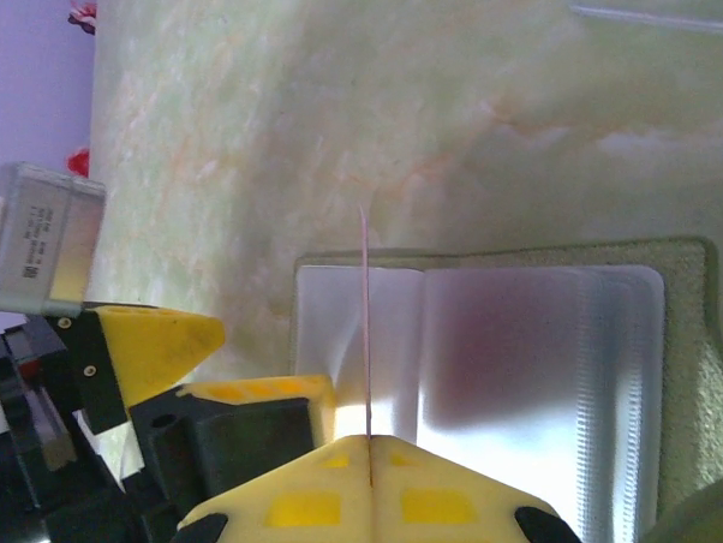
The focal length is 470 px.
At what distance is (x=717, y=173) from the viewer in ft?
0.324

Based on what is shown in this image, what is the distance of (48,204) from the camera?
13.2 cm

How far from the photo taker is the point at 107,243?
439mm

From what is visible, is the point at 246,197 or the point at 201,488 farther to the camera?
the point at 246,197

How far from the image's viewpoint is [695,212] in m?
0.101

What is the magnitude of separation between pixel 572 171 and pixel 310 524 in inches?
4.08

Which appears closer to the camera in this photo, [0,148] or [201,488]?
[201,488]

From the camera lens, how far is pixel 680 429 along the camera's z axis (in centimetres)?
10.2

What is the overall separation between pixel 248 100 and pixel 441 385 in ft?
0.601

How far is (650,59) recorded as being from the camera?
109 millimetres

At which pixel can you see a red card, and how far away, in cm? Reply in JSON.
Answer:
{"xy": [366, 336], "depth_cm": 17.0}

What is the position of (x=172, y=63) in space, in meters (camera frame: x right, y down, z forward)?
(-0.134, -0.148, 0.331)

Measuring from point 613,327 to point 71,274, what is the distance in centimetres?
15.0

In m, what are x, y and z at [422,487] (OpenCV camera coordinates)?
(0.009, 0.033, 0.071)

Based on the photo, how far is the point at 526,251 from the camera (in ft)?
0.427

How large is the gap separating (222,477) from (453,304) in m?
0.083

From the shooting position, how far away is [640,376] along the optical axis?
108 mm

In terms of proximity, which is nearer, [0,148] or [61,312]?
[61,312]
